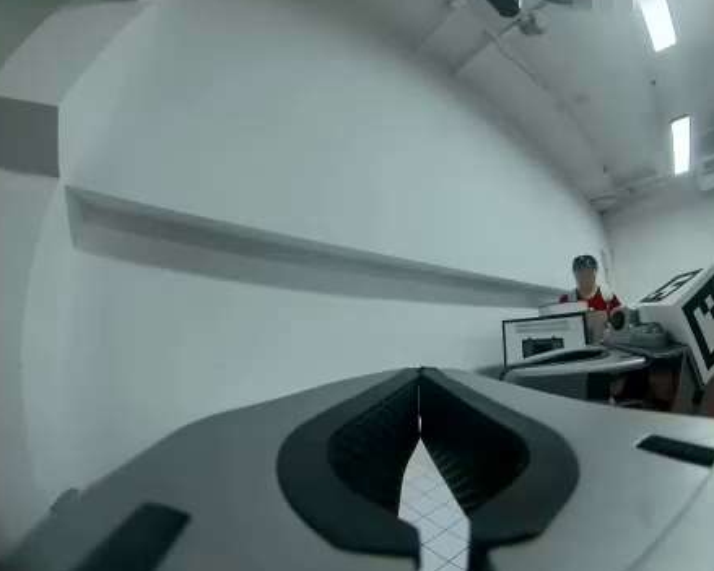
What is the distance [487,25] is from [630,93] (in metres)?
1.858

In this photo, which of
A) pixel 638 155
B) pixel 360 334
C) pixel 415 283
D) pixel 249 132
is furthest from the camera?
pixel 638 155

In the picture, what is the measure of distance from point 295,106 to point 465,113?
1263mm

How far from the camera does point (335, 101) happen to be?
3.060ft

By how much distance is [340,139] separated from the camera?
924mm

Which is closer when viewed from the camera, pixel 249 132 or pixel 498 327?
pixel 249 132

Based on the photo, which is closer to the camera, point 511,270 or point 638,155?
point 511,270

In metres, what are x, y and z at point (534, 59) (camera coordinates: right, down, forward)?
(1.388, -1.901, 1.159)

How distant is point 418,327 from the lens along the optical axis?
1.152 m

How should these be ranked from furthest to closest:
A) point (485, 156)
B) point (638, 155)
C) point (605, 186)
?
point (605, 186)
point (638, 155)
point (485, 156)

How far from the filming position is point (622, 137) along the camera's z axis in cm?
146.3

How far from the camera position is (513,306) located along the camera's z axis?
4.874 ft

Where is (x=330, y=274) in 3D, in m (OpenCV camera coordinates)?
(-0.105, -0.045, 1.011)

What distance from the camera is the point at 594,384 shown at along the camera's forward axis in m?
0.109

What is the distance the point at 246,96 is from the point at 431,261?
1013 mm

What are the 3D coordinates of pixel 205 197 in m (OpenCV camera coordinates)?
(-0.477, -0.249, 0.706)

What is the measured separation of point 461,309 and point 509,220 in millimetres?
723

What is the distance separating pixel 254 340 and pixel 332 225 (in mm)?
488

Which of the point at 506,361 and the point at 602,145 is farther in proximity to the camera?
the point at 602,145

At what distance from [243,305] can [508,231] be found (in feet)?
4.885

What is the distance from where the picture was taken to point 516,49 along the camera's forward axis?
1.137 m

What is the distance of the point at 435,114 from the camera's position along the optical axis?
1206mm

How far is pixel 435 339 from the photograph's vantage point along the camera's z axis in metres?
1.183
